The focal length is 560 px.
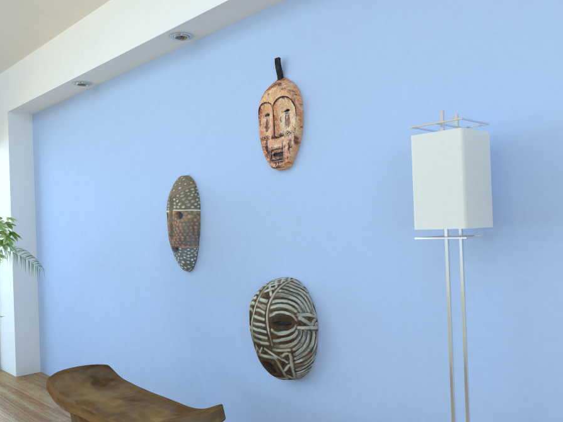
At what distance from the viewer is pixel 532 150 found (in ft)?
5.81

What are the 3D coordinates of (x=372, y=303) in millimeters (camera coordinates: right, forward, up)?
(359, 2214, -366)

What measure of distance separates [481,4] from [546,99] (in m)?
0.40

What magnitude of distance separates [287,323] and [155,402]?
67 centimetres

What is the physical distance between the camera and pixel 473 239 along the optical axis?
1910 millimetres

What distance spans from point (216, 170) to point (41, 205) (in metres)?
2.40

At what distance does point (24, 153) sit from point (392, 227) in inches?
145

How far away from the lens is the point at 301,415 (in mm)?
2501

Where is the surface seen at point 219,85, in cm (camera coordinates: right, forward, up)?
(-32, 290, 65)

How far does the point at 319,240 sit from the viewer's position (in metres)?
2.41

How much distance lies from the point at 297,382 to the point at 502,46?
161 centimetres

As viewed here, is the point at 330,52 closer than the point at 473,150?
No

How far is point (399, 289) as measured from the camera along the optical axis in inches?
83.6

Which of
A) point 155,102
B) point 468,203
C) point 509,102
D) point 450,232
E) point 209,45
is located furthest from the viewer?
point 155,102

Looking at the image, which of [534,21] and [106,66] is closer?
[534,21]

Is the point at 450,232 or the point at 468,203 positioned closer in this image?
the point at 468,203

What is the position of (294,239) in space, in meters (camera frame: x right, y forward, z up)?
(0.06, 2.52, -0.13)

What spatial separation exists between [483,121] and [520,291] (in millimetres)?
572

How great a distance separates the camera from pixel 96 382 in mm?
2685

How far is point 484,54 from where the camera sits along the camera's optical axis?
188 cm

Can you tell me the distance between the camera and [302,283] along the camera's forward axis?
2489 millimetres

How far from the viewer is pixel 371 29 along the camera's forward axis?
2210 millimetres

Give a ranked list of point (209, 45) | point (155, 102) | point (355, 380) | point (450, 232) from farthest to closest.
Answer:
1. point (155, 102)
2. point (209, 45)
3. point (355, 380)
4. point (450, 232)
